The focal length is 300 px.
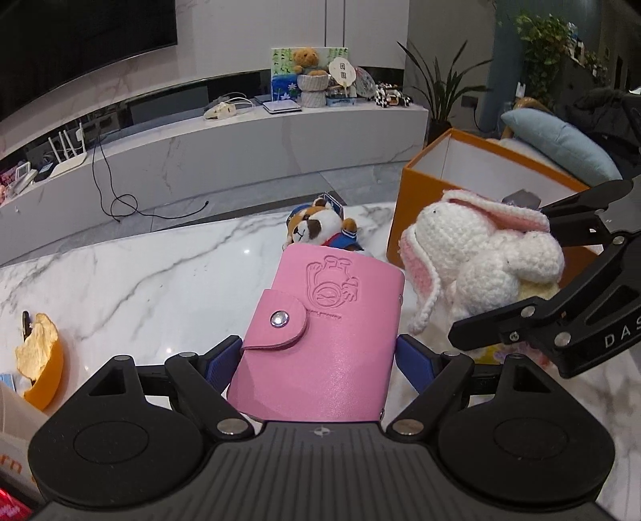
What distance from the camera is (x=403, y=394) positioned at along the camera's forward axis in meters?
0.227

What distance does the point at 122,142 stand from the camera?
1030 millimetres

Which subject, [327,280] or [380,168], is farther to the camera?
[380,168]

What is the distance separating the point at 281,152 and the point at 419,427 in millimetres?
1343

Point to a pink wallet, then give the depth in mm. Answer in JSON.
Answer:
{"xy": [317, 341], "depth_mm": 142}

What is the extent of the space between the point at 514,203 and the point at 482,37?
1998 millimetres

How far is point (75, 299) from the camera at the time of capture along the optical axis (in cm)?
28.7

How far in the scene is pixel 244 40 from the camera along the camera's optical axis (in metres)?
1.046

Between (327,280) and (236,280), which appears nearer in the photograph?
(327,280)

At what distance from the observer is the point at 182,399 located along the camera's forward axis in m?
0.074

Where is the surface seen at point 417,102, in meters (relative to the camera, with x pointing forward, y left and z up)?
(1.535, -0.569, 1.004)

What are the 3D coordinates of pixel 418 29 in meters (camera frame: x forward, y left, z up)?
(1.237, -0.549, 1.378)

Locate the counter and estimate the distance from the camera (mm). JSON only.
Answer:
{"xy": [140, 273], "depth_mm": 325}

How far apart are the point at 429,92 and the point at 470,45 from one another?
1.989ft

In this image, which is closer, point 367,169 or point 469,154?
point 469,154

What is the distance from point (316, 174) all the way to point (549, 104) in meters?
1.972

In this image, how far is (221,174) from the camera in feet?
3.987

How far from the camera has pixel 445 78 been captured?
4.556 feet

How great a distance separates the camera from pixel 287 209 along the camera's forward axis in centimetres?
115.6
